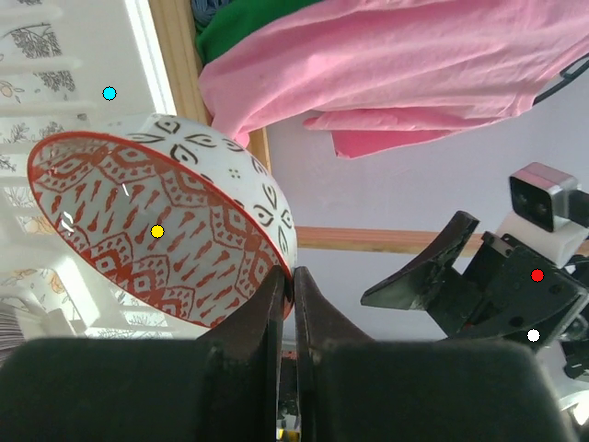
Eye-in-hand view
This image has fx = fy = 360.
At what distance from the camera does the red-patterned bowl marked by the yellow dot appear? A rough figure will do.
About 0.19 m.

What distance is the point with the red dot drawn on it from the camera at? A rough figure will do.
About 0.26 m.

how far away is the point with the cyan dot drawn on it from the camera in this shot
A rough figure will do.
About 0.17 m.

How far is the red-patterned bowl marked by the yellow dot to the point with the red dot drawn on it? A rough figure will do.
About 0.26 m.

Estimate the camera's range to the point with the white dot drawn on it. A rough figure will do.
About 0.25 m.

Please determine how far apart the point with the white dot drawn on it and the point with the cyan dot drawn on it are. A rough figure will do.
About 0.30 m.

